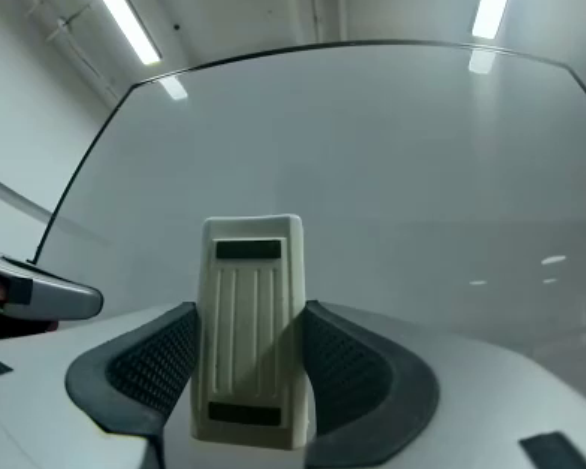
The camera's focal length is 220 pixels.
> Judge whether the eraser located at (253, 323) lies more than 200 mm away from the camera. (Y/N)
N
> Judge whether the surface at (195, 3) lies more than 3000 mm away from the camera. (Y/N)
N
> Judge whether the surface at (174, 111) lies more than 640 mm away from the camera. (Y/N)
N
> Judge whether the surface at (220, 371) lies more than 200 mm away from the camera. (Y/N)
N
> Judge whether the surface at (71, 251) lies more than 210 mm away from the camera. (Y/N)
Y
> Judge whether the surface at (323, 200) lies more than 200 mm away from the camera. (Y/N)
Y
